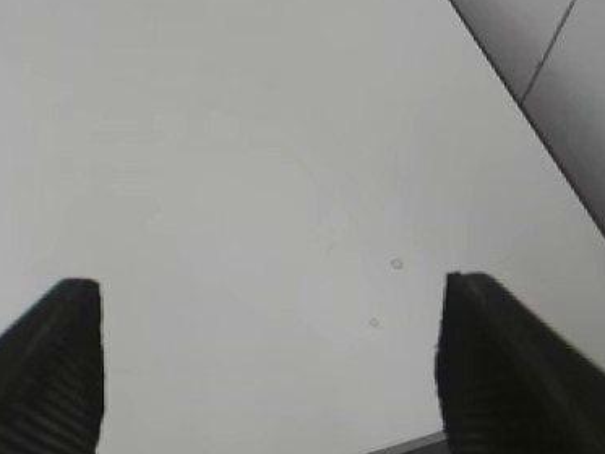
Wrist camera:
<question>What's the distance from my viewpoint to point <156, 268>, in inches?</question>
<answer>Around 15.3 in</answer>
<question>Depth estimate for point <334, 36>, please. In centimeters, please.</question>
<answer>Around 48.3 cm</answer>
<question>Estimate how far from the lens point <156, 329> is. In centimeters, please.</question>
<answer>Around 37.2 cm</answer>
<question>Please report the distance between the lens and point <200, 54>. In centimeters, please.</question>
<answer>Around 46.6 cm</answer>
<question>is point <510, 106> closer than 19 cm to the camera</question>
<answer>No</answer>
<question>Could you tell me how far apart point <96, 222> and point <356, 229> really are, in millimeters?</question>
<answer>Around 132 mm</answer>
